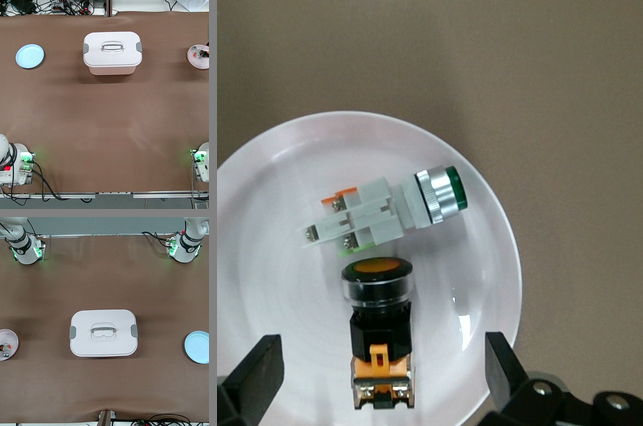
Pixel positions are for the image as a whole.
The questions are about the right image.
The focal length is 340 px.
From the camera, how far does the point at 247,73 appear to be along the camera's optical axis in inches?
7.75

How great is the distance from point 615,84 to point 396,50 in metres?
0.13

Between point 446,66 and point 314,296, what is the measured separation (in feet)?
0.50

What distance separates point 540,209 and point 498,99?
6.7 cm

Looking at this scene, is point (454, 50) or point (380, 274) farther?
point (454, 50)

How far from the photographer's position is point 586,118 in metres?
0.20

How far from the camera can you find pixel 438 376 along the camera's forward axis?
187mm

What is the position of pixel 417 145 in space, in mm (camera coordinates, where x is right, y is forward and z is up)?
(-7, 185, 36)

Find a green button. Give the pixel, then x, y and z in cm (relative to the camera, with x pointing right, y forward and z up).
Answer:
(387,213), at (-2.0, 16.0, 0.0)

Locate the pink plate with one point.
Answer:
(226, 230)

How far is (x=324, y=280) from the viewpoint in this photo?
193 millimetres

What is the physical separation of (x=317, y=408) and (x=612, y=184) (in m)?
0.21

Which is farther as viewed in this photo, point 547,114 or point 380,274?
point 547,114

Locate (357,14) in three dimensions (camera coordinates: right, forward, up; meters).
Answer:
(-0.043, 0.199, 0.117)

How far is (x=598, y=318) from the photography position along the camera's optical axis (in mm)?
194

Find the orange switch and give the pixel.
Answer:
(378, 328)

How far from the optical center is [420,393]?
186 millimetres

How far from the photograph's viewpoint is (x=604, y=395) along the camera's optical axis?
102mm

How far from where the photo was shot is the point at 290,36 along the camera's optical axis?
0.650 ft
